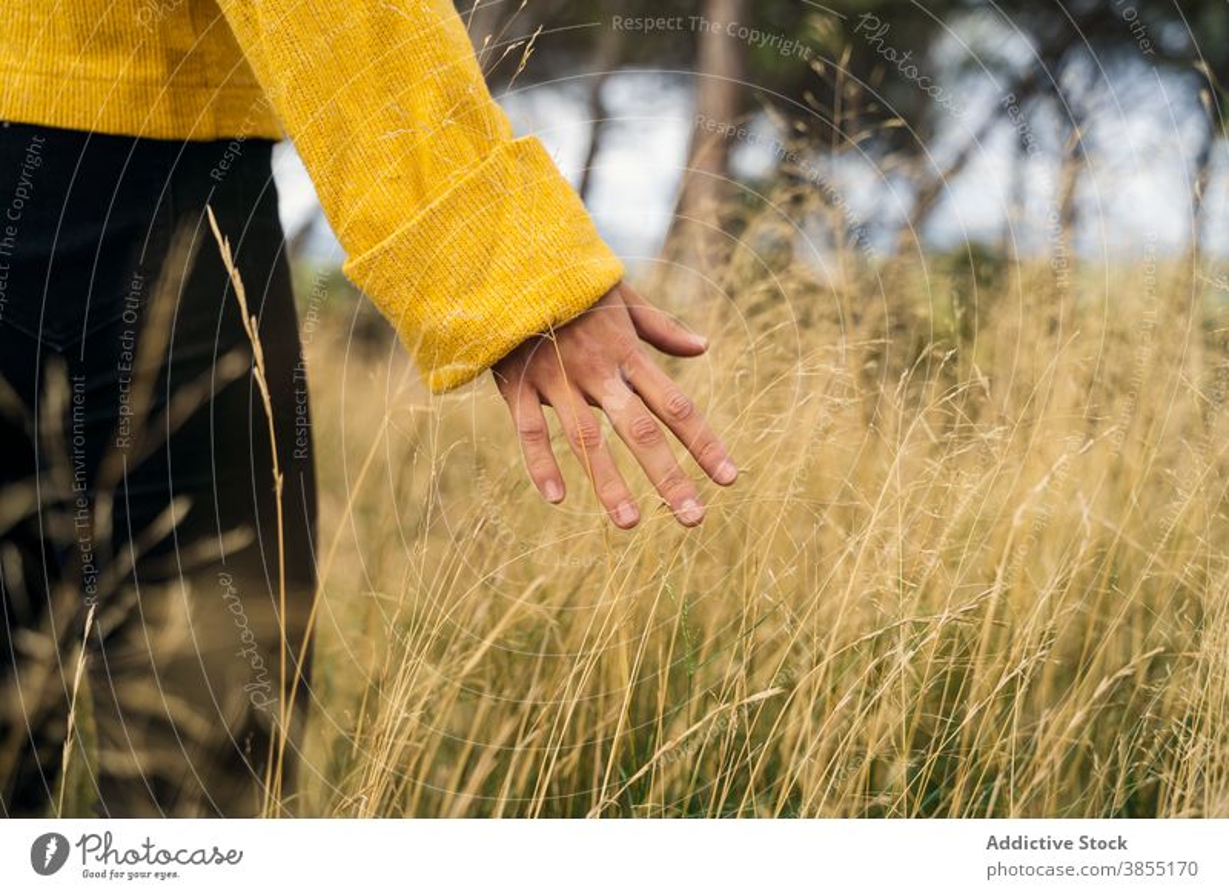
Is the distance from the camera to the ribbed sleeve cuff smaller than the distance from the camera to point (890, 762)?
Yes

Tell me the distance between point (40, 672) and point (890, 762).
655 mm

What's the distance from my viewpoint to point (40, 672)?
1146 mm

Depth of point (119, 34) from the viewer?
994 mm

Find the depth of point (358, 248).
961 mm

